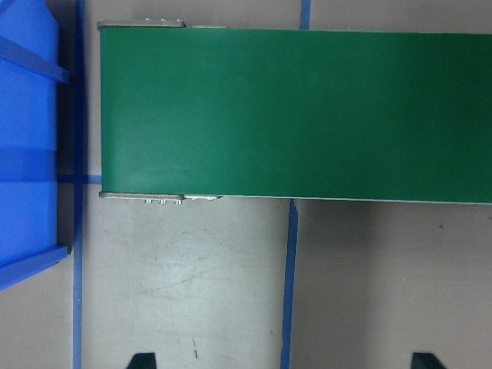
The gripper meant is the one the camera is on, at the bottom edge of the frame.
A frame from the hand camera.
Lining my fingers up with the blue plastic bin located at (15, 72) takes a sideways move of 224 mm to the left.
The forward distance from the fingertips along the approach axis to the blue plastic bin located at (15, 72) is 221 mm.
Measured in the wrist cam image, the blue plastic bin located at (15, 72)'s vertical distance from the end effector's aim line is 155 mm up.
